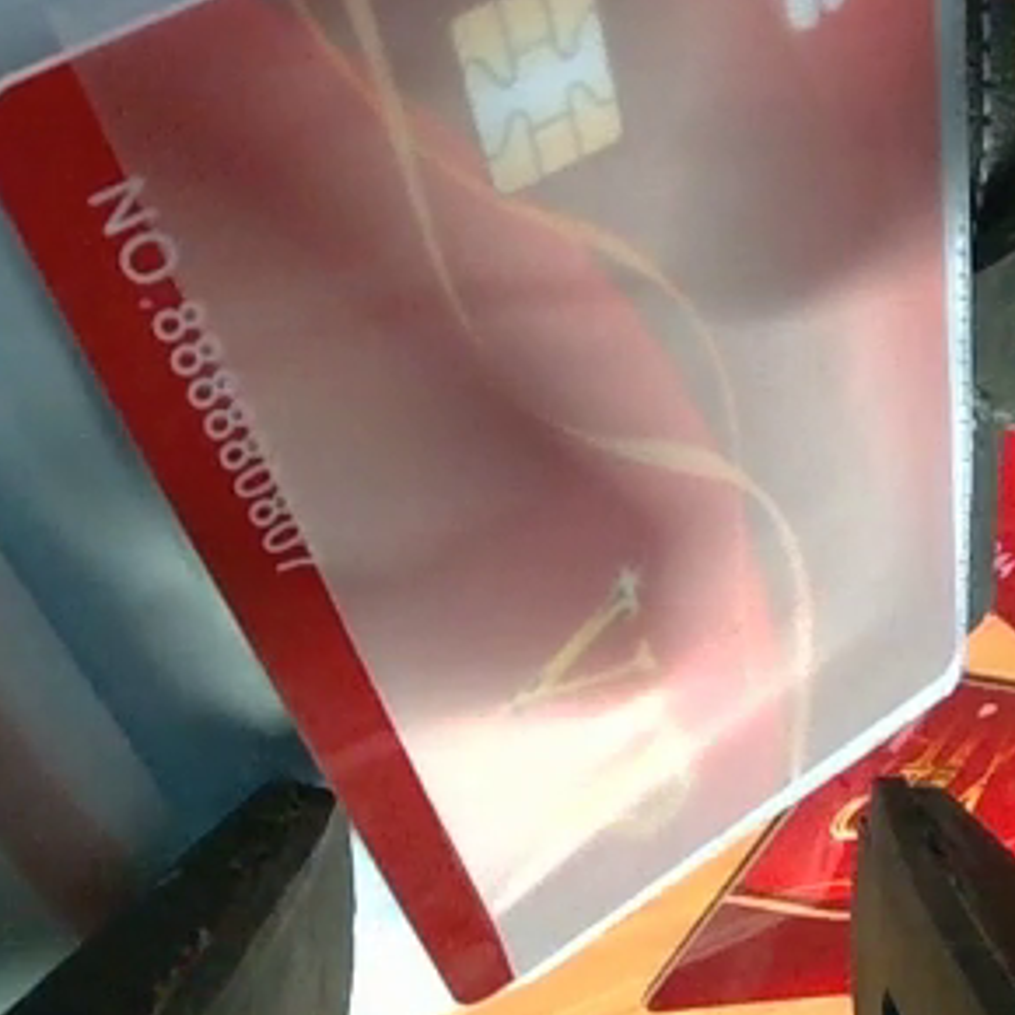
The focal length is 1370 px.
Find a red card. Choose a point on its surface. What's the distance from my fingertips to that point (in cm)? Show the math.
Where the fingertips would meet: pixel (603, 856), depth ≈ 9.5 cm
Red card: pixel (491, 250), depth ≈ 7.9 cm
Forward = object depth - fingertip depth = 7.9 - 9.5 = -1.6 cm
Right of the fingertips ≈ -0.7 cm
Down from the fingertips ≈ -4.1 cm
Distance = √(forward² + right² + down²) = √((-1.6)² + (-0.7)² + (-4.1)²) = 4.5 cm
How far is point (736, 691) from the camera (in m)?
0.12
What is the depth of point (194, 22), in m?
0.07
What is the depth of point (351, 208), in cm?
7.3
